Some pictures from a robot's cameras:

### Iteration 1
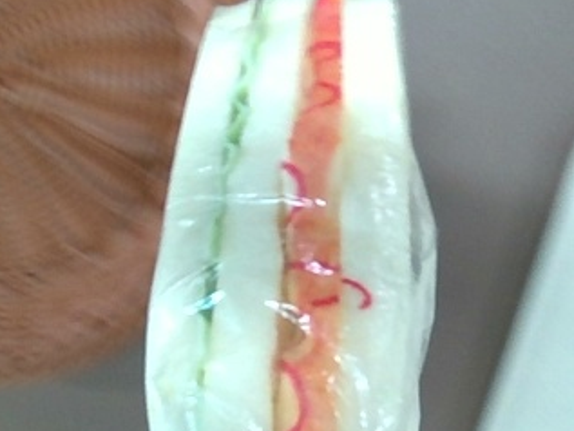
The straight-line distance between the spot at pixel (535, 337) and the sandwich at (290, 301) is 27.7 centimeters.
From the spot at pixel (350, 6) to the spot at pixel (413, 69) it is 18.8 centimeters.
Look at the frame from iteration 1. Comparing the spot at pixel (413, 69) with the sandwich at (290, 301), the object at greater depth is the spot at pixel (413, 69).

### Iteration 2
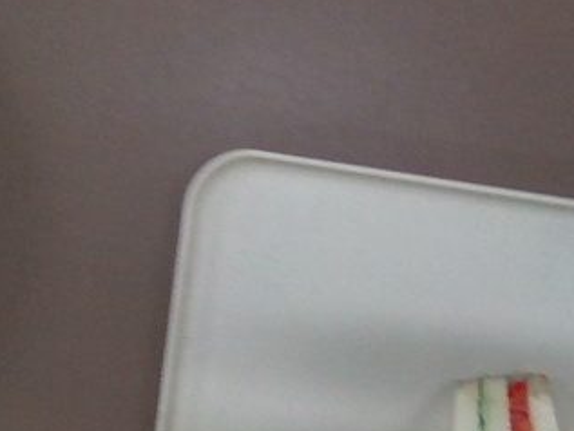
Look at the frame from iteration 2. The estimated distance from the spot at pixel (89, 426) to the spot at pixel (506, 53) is 29.9 centimeters.
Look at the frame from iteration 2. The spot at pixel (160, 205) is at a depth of 38.2 centimeters.
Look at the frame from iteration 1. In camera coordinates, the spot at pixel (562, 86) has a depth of 33.0 centimeters.
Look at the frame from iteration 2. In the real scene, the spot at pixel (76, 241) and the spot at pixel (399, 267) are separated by 17.5 centimeters, point to point.
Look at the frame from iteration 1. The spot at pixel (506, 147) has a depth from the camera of 33.9 centimeters.
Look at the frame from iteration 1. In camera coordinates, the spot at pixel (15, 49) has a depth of 33.8 centimeters.
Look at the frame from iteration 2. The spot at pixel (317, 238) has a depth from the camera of 36.8 centimeters.
